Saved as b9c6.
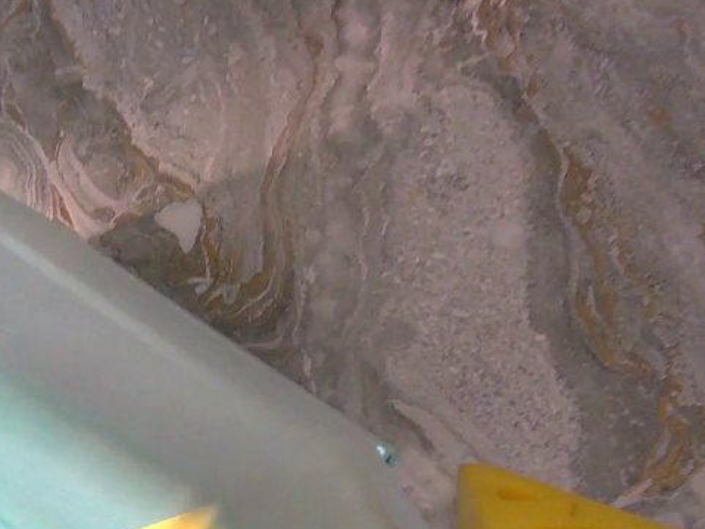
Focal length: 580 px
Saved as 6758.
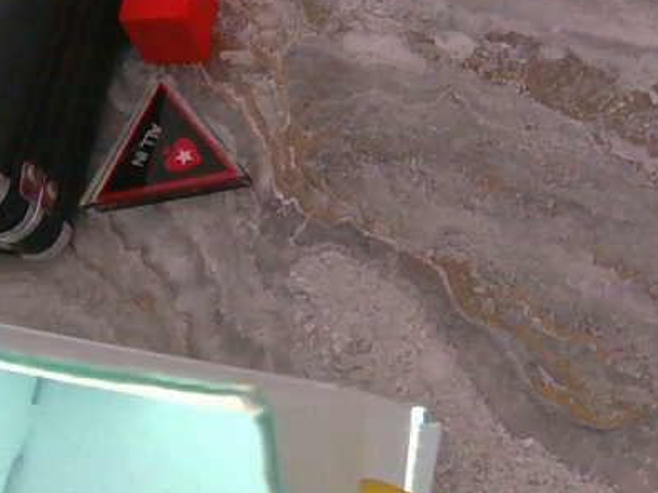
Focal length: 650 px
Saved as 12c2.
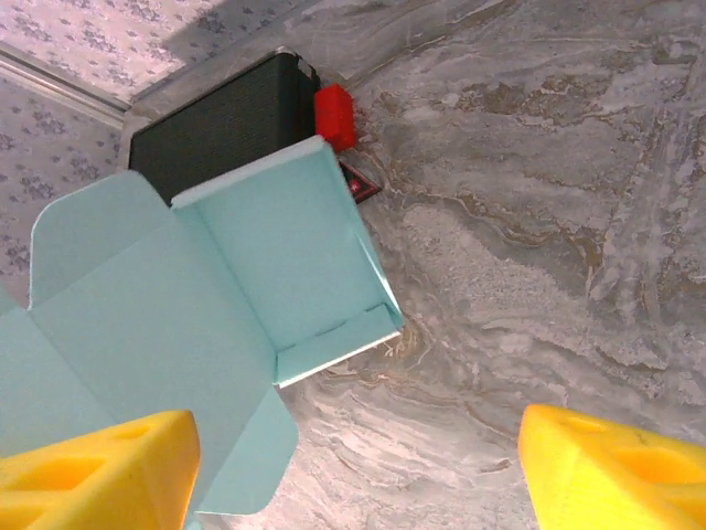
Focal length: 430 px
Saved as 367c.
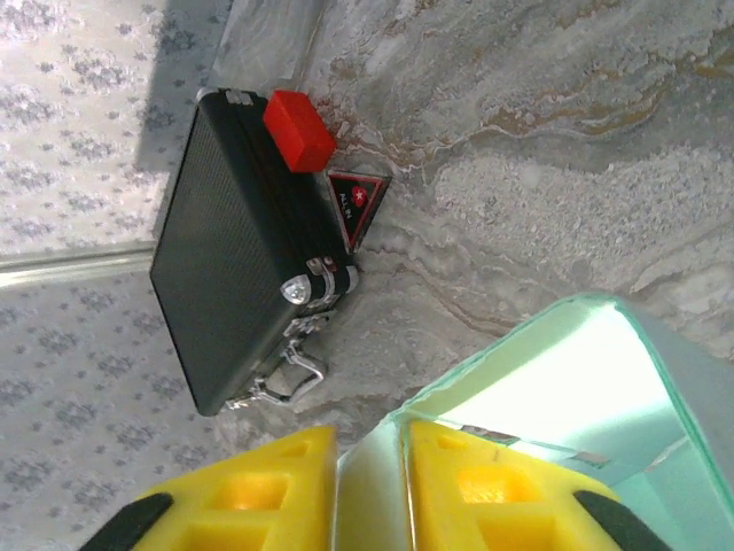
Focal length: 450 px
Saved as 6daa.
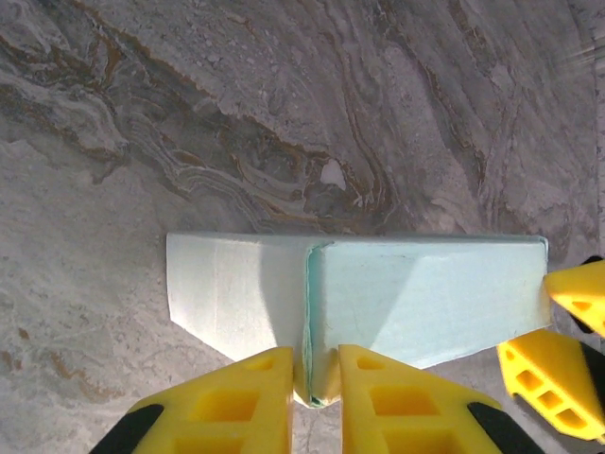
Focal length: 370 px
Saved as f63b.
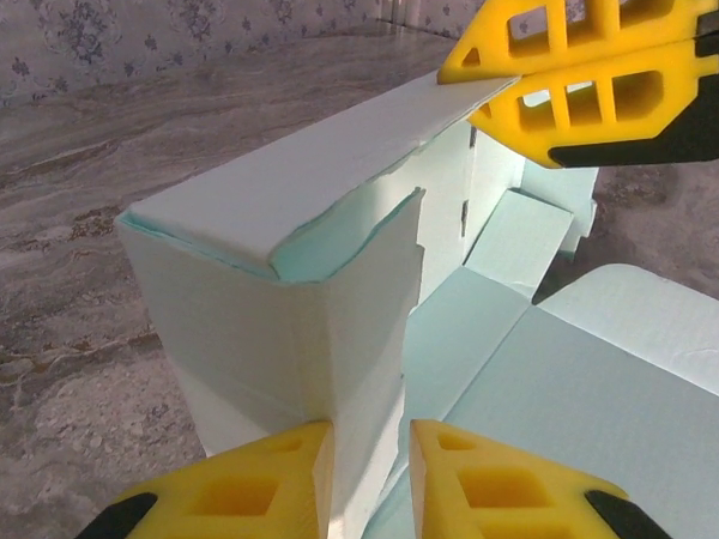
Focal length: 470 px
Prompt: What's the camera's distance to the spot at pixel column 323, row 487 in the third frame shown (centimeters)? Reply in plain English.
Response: The estimated depth of the spot at pixel column 323, row 487 in the third frame shown from the camera is 39.7 centimetres.

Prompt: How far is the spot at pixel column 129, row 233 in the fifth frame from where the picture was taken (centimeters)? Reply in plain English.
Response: From where the picture was taken, the spot at pixel column 129, row 233 in the fifth frame is about 16.0 centimetres away.

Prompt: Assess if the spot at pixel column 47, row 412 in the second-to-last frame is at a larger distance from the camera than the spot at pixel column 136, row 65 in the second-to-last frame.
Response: No

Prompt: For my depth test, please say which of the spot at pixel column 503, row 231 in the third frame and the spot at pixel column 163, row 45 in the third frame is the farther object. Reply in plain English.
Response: Comparing the spot at pixel column 163, row 45 in the third frame and the spot at pixel column 503, row 231 in the third frame, the more distant object is the spot at pixel column 163, row 45 in the third frame.

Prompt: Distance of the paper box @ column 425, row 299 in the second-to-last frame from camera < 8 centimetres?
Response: No

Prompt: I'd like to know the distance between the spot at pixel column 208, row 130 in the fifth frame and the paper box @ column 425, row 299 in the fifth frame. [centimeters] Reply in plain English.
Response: The vector from the spot at pixel column 208, row 130 in the fifth frame to the paper box @ column 425, row 299 in the fifth frame has a length of 13.1 centimetres.

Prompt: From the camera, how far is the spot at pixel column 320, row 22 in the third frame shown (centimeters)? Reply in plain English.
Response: In camera coordinates, the spot at pixel column 320, row 22 in the third frame shown has a depth of 51.8 centimetres.

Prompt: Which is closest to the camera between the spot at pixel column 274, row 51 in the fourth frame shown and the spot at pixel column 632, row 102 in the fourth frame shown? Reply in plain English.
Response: Checking the spot at pixel column 274, row 51 in the fourth frame shown against the spot at pixel column 632, row 102 in the fourth frame shown, the one with less depth is the spot at pixel column 632, row 102 in the fourth frame shown.

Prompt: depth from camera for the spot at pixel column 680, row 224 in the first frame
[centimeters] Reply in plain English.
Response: The z-distance from the camera to the spot at pixel column 680, row 224 in the first frame is 20.1 centimetres.

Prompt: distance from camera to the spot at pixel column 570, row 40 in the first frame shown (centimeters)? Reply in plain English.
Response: Looking through the camera, the spot at pixel column 570, row 40 in the first frame shown is about 22.5 centimetres away.

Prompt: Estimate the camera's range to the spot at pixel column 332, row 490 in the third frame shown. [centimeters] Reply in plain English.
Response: The spot at pixel column 332, row 490 in the third frame shown sits 39.1 centimetres from the camera.

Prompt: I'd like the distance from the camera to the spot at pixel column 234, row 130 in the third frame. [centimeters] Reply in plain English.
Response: Looking through the camera, the spot at pixel column 234, row 130 in the third frame is about 46.4 centimetres away.

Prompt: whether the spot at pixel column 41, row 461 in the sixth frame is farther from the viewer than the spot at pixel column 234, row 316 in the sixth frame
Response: Yes

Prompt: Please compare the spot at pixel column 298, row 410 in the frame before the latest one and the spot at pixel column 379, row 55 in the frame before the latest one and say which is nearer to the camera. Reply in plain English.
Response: Between the spot at pixel column 298, row 410 in the frame before the latest one and the spot at pixel column 379, row 55 in the frame before the latest one, the one that comes first in depth is the spot at pixel column 298, row 410 in the frame before the latest one.

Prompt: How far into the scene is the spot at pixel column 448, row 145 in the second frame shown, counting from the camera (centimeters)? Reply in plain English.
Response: Looking through the camera, the spot at pixel column 448, row 145 in the second frame shown is about 25.8 centimetres away.

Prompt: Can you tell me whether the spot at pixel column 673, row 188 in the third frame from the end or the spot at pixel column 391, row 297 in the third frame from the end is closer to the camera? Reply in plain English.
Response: Between the spot at pixel column 673, row 188 in the third frame from the end and the spot at pixel column 391, row 297 in the third frame from the end, the one that comes first in depth is the spot at pixel column 673, row 188 in the third frame from the end.

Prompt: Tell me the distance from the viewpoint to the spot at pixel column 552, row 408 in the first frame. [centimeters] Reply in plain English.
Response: The spot at pixel column 552, row 408 in the first frame has a depth from the camera of 19.4 centimetres.

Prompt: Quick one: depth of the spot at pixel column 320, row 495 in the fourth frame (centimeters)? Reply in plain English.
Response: The z-distance from the camera to the spot at pixel column 320, row 495 in the fourth frame is 6.5 centimetres.

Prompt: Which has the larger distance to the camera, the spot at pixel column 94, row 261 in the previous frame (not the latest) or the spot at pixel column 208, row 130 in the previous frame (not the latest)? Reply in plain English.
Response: Between the spot at pixel column 208, row 130 in the previous frame (not the latest) and the spot at pixel column 94, row 261 in the previous frame (not the latest), the one that lies farther from the camera is the spot at pixel column 208, row 130 in the previous frame (not the latest).

